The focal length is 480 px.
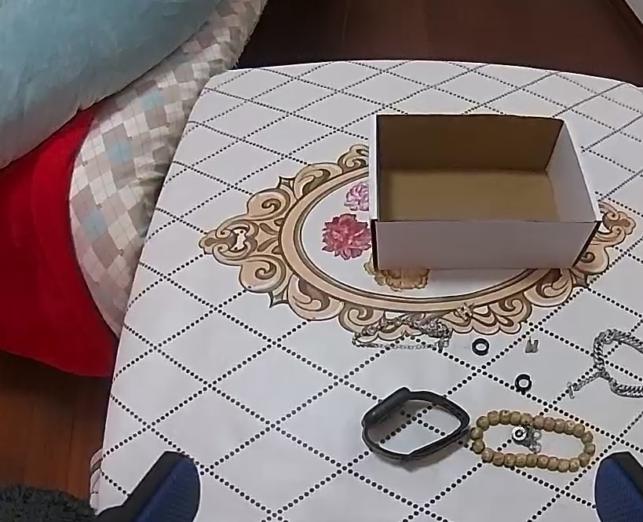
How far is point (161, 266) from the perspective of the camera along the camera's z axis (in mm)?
430

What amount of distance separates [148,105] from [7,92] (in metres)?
0.178

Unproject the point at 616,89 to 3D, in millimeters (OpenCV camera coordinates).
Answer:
(361, -231, 499)

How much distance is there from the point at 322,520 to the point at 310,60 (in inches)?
49.21

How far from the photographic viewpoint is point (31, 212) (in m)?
0.455

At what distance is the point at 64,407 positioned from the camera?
2.711ft

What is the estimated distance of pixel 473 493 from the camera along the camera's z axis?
0.970 feet

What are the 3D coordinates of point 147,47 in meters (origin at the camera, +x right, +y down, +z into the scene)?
(-0.220, -0.264, 0.528)

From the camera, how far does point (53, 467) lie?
0.766m

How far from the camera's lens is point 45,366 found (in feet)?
2.886

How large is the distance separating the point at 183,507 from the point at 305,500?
0.790ft

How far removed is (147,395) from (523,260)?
0.329 m

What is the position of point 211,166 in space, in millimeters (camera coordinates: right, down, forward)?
(-117, -100, 492)

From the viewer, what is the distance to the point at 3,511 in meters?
0.248

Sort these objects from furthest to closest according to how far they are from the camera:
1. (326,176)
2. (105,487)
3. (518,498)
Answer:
(326,176) > (105,487) > (518,498)

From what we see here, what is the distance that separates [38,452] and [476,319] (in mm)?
874

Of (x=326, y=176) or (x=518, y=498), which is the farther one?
(x=326, y=176)

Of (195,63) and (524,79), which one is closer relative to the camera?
(524,79)

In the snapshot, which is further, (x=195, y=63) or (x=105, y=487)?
(x=195, y=63)

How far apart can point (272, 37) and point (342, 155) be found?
1.109 m

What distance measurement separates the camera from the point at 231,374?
0.368 metres

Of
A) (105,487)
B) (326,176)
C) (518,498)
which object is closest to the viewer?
(518,498)

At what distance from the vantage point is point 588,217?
0.335 m
